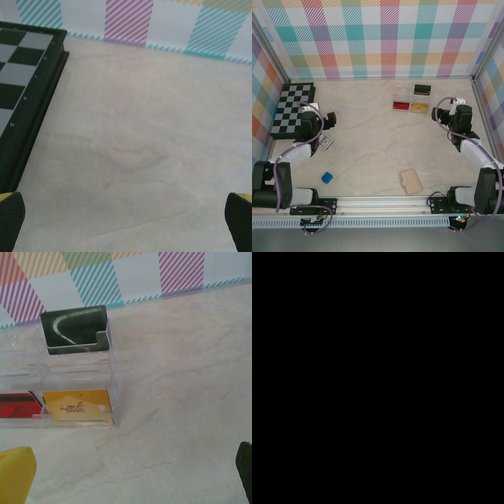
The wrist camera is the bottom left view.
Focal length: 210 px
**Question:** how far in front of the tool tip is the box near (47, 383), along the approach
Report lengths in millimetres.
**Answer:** Close to 232 mm.

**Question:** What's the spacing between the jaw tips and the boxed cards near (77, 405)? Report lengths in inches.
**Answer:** Around 7.1 in, I'd say.

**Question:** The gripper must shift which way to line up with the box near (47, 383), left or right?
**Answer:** left

